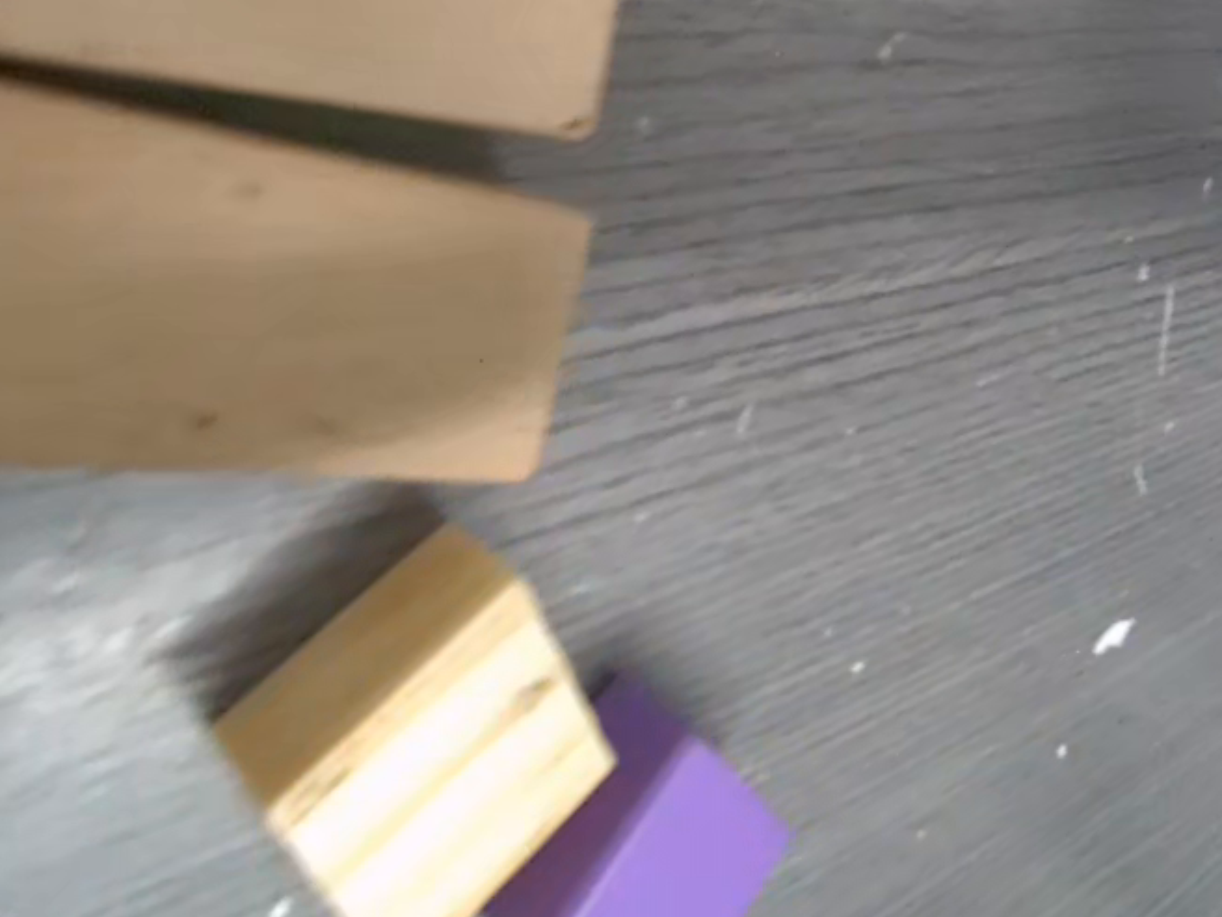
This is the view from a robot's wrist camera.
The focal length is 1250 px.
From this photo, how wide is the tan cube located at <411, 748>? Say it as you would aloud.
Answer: thirty millimetres
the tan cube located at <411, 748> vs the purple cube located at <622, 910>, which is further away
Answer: the purple cube
